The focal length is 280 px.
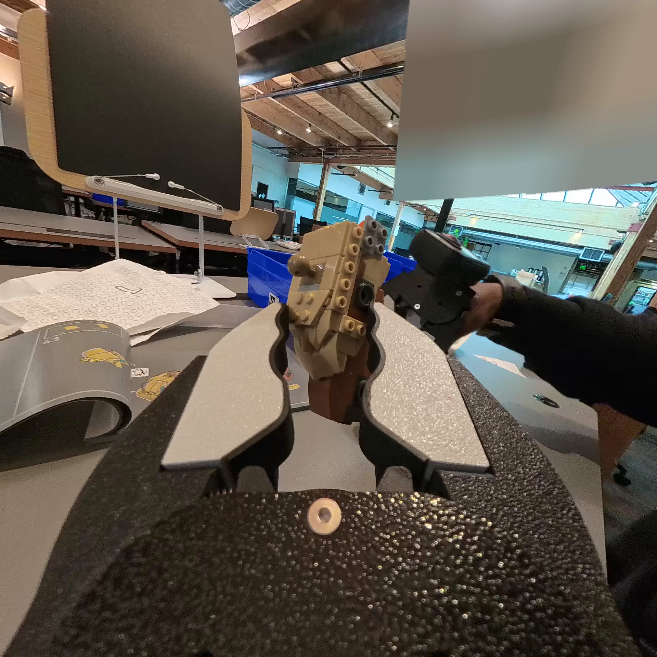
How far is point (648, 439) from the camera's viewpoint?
84.68 inches

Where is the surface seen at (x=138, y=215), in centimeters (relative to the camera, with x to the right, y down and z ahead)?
(-144.8, -86.4, 210.0)

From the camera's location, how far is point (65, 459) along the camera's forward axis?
17.4 centimetres

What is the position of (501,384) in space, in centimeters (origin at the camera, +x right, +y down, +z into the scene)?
(28.8, 9.4, 45.8)

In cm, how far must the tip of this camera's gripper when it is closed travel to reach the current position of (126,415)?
17.4

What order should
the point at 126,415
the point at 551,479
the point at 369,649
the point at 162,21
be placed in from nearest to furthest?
the point at 369,649, the point at 551,479, the point at 126,415, the point at 162,21

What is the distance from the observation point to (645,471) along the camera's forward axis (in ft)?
5.644

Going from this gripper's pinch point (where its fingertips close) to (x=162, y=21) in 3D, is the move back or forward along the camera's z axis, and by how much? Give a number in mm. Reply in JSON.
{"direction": "forward", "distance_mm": 349}

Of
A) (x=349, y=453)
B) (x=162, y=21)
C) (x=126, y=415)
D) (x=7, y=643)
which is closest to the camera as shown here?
(x=7, y=643)

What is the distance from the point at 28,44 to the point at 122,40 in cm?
13.0

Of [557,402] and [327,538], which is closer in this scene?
[327,538]

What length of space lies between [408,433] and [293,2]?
13.115 feet

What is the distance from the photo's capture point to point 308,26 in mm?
2539

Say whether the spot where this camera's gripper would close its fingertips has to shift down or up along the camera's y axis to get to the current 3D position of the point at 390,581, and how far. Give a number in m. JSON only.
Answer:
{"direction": "down", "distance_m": 0.049}

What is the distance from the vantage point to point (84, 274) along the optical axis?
370 mm

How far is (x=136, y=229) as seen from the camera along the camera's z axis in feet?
6.161

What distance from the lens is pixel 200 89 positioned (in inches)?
20.96

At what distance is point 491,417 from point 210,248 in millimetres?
1891

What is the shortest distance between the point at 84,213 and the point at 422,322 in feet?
16.196

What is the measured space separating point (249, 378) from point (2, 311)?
0.343m

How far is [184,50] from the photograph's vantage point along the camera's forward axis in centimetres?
51.5

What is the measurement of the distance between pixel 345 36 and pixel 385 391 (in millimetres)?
3353

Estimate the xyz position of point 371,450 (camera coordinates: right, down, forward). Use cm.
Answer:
(1.2, 3.3, 7.3)

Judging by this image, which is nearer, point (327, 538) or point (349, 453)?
point (327, 538)

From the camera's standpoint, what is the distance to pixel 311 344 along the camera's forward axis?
0.128 m

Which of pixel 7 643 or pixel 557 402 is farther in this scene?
pixel 557 402

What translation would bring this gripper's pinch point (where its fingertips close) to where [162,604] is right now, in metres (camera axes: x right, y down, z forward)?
(-0.023, 0.050, -0.104)
